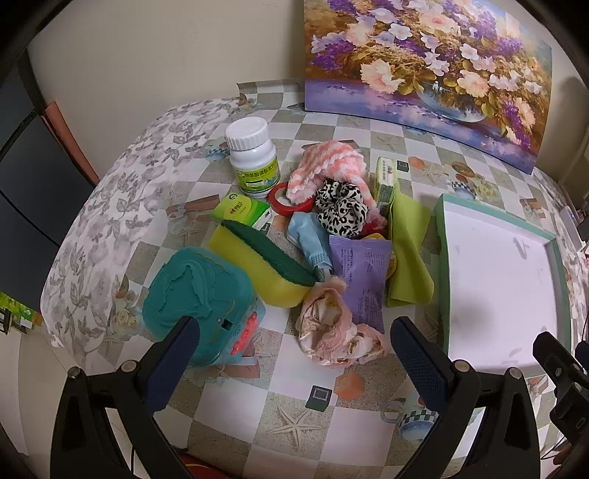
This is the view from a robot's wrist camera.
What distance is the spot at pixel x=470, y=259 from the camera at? 22.9 cm
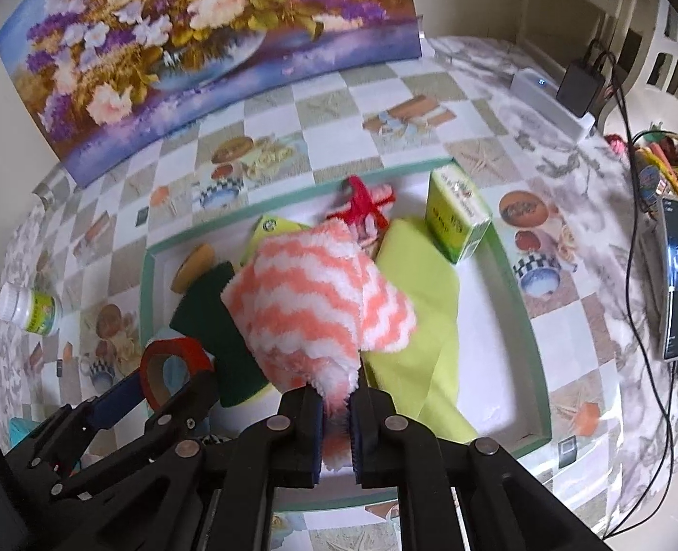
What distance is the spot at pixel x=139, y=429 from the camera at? 21.1 cm
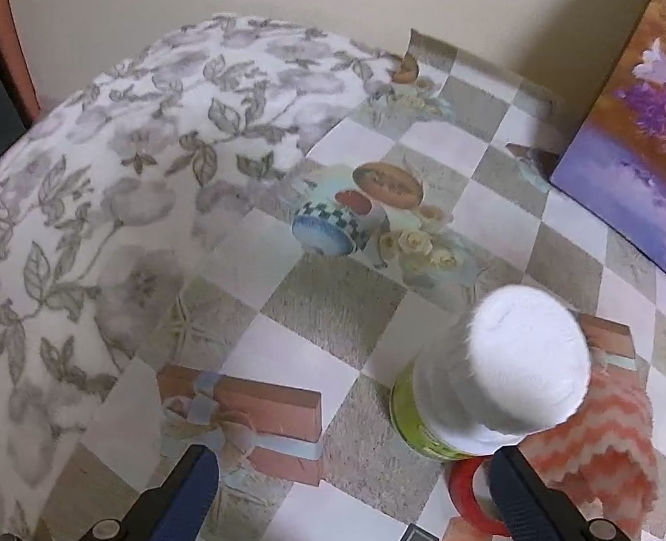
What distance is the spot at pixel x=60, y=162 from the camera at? 28.8 cm
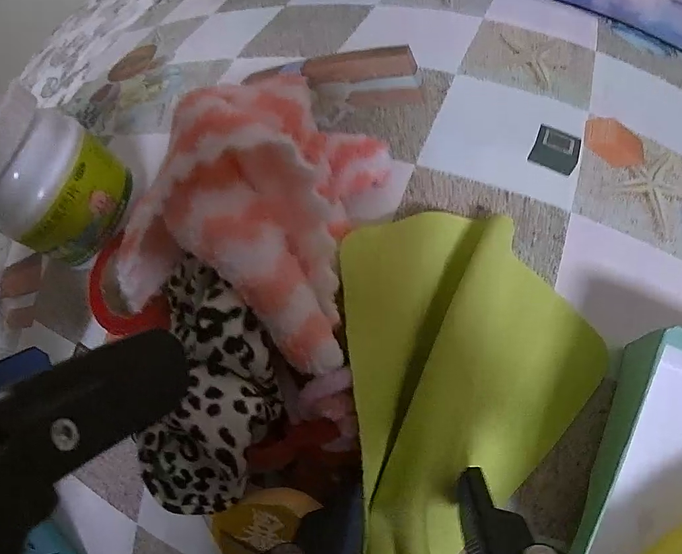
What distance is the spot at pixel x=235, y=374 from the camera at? 10.7 cm
